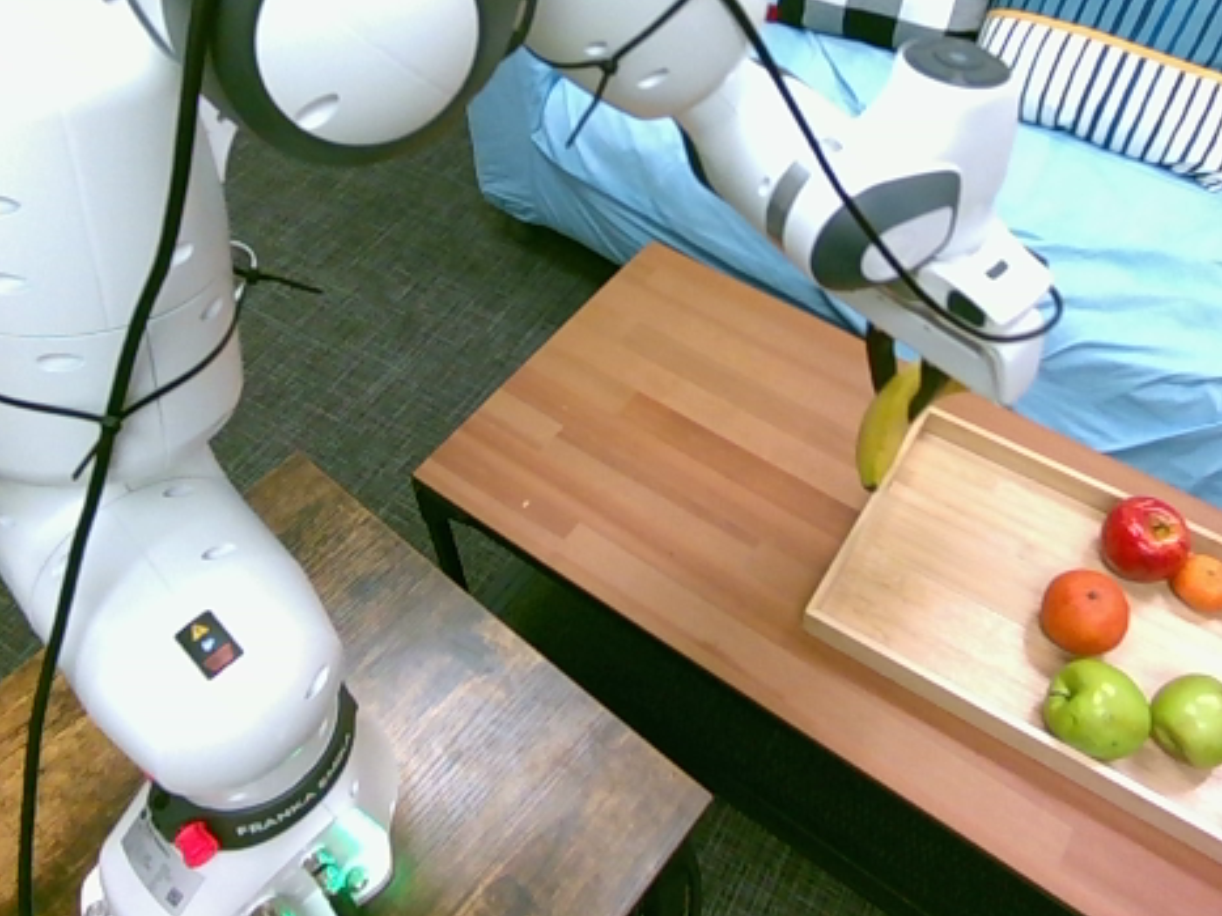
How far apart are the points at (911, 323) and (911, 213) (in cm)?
19.3
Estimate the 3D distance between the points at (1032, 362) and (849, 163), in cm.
23.1
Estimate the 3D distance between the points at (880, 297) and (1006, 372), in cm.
11.9
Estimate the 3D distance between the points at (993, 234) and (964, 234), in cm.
3.3
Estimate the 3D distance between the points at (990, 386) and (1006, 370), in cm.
3.2
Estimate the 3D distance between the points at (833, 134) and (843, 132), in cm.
0.8
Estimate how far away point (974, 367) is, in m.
0.787
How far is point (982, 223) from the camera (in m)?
0.723
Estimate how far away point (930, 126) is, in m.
0.649
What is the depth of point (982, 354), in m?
0.772
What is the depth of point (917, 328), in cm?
81.7
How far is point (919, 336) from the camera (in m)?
0.819
